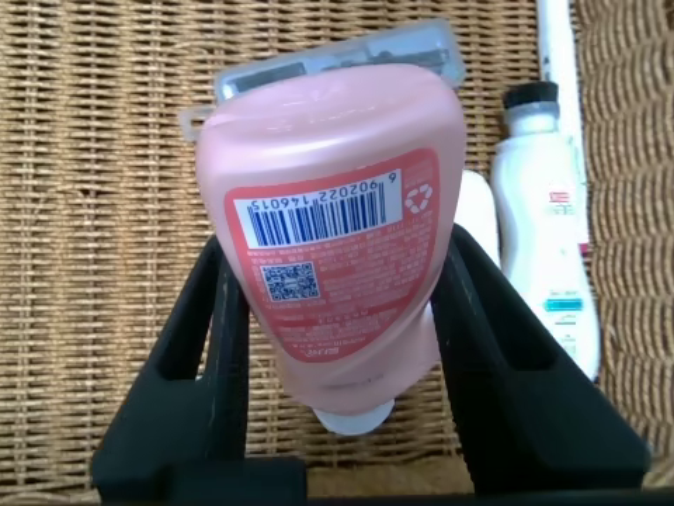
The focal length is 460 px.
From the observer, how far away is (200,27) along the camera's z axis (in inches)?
8.86

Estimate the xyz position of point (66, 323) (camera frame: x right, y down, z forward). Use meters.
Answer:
(-0.125, 0.033, 0.199)

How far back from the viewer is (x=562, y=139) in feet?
0.774

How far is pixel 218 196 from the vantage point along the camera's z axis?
0.269 feet

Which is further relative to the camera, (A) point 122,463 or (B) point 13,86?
(B) point 13,86

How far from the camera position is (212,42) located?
226 mm

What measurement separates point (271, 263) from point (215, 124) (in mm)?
28

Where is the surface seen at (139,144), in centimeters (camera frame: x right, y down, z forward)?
(-9.7, -5.3, 21.4)

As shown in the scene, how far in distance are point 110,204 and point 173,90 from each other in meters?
0.065

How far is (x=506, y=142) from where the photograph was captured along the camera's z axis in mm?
244

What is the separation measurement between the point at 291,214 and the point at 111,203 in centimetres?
16.3

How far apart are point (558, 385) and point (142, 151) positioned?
0.665ft

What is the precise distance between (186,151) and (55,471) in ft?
0.526

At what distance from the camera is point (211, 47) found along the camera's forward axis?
22.6 centimetres

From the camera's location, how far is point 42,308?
7.78 inches

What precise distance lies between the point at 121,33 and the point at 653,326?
295mm

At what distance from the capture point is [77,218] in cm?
20.4

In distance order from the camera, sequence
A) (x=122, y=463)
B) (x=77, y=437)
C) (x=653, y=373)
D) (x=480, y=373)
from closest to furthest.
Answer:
1. (x=122, y=463)
2. (x=480, y=373)
3. (x=77, y=437)
4. (x=653, y=373)

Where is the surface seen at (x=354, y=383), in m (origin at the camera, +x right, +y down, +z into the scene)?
(0.004, 0.033, 0.118)

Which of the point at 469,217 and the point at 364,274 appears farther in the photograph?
the point at 469,217

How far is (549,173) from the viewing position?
9.19 inches

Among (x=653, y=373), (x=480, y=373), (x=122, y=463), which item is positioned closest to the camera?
(x=122, y=463)

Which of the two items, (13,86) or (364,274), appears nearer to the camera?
(364,274)
